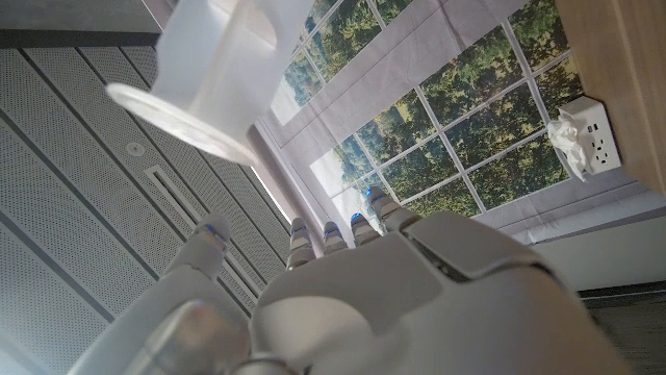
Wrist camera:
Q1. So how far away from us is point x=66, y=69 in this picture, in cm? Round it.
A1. Close to 109 cm.

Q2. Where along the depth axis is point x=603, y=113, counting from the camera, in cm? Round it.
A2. I'd say 44 cm.

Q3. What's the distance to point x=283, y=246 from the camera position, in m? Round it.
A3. It's 1.68 m away.

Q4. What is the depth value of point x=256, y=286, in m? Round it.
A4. It's 1.41 m away.

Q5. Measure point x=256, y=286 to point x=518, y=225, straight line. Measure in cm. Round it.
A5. Just about 131 cm.

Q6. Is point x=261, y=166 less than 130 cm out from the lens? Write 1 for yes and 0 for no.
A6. 1

